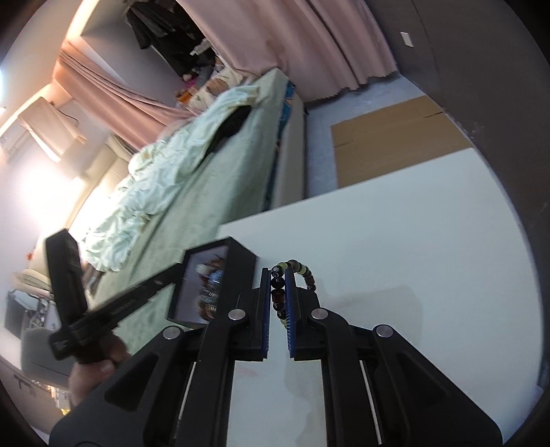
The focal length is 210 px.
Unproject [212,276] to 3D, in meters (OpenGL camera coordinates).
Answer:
(-0.089, -0.079, -0.285)

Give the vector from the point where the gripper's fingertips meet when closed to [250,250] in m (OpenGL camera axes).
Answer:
(-0.039, -0.008, -0.189)

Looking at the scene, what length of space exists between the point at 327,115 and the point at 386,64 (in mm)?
643

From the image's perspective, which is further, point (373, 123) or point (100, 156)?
point (100, 156)

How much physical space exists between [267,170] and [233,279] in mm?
474

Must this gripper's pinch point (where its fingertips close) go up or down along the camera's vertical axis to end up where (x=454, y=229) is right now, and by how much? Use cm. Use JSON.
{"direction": "up", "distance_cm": 2.7}

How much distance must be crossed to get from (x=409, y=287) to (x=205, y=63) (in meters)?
3.08

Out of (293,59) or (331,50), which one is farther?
(293,59)

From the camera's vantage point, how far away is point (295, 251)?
0.883ft

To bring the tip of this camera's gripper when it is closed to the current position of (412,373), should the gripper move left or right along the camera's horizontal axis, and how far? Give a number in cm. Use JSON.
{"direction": "right", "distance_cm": 4.1}

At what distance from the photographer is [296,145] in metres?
0.98

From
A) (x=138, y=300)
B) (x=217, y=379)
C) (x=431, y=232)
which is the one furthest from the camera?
(x=431, y=232)

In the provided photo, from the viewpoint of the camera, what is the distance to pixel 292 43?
1.05 metres

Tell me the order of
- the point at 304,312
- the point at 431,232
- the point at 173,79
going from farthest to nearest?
the point at 173,79 → the point at 431,232 → the point at 304,312

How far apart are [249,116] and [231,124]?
0.10m

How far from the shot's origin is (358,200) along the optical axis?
0.834ft

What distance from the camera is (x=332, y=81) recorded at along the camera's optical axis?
4.192ft

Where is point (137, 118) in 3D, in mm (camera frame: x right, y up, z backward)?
(-1427, 1052, -1655)

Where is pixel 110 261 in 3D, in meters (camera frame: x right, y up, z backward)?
(-0.816, -0.200, -0.795)

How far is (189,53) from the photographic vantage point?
1539 mm

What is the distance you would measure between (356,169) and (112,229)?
1368 millimetres

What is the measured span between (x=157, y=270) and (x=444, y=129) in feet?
4.13

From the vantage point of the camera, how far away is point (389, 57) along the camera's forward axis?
100.3cm

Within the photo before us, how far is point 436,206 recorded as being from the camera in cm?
18.2

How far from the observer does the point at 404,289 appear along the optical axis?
164mm

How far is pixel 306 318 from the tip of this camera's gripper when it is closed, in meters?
0.06
